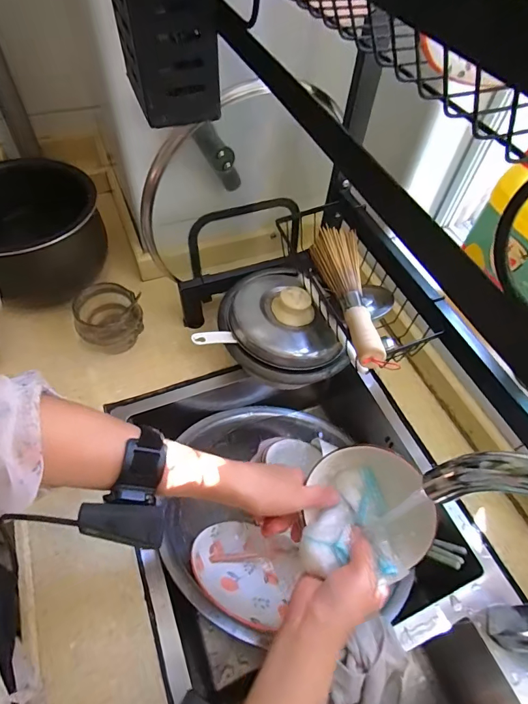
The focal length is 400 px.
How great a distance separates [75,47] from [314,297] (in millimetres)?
902

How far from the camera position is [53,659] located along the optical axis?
1.320ft

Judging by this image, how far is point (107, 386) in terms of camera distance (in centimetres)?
59.6

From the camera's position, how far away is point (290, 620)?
342 millimetres

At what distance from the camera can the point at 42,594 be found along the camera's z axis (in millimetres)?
436

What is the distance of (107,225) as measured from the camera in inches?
35.72

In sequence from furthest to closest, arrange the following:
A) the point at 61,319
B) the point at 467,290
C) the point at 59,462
the point at 61,319 > the point at 59,462 > the point at 467,290

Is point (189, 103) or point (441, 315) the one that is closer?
point (189, 103)

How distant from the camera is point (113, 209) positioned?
895mm

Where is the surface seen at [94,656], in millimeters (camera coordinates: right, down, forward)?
(-175, 314, 408)

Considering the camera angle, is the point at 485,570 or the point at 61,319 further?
the point at 61,319

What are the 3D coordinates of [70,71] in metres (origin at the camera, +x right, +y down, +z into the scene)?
(-0.473, -0.687, 0.969)

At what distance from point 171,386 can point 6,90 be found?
98.4cm

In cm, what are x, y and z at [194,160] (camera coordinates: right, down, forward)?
(-11.7, -32.3, 66.6)

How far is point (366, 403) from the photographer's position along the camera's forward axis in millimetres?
796

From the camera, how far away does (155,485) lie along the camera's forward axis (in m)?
0.351

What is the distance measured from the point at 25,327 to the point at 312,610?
1.888 ft

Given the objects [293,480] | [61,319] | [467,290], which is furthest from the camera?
[61,319]

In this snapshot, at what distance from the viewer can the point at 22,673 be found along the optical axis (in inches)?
13.81

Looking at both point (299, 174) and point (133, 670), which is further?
point (299, 174)

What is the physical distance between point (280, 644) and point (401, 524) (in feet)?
0.508

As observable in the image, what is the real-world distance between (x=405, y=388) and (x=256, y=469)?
33.2cm

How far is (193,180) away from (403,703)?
847 millimetres
